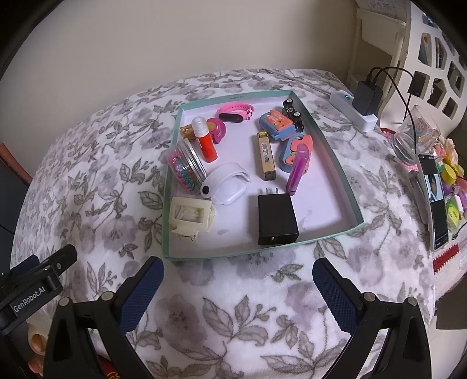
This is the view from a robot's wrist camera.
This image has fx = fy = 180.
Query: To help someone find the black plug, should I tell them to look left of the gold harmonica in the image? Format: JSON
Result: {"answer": "no"}
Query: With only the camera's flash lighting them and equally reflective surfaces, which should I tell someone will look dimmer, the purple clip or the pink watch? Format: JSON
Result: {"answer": "the pink watch"}
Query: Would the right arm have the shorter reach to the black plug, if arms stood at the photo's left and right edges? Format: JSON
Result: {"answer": "yes"}
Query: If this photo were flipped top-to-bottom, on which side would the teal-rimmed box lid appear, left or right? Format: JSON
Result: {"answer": "right"}
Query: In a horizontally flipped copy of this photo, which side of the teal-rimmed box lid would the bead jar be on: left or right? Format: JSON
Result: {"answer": "right"}
